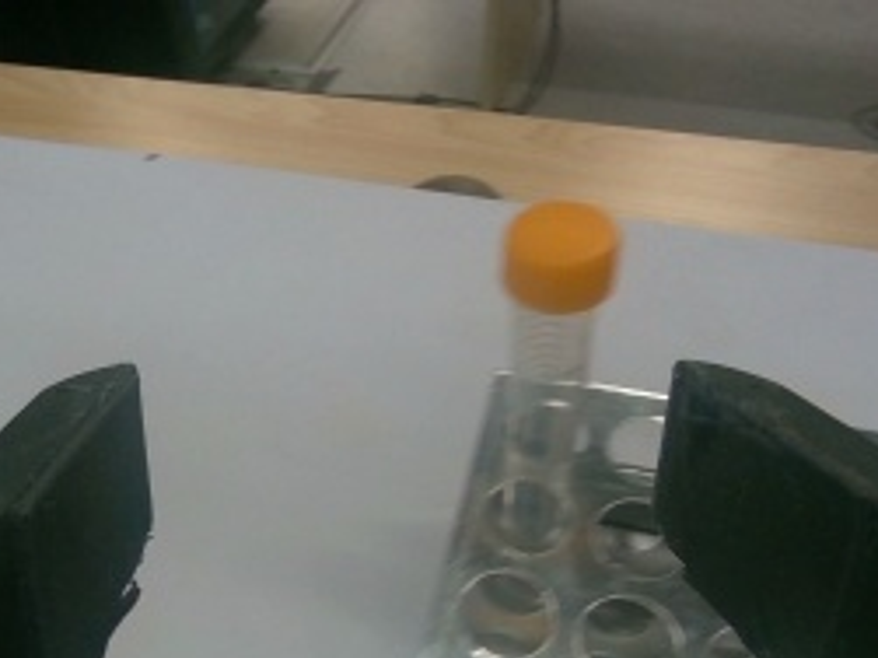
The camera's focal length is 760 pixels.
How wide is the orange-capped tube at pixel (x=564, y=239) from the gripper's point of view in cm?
1.8 centimetres, roughly.
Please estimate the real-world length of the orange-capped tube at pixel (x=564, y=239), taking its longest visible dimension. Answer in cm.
It's about 3.7 centimetres long.
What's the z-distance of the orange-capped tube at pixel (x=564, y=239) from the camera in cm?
I'd estimate 13.5 centimetres.
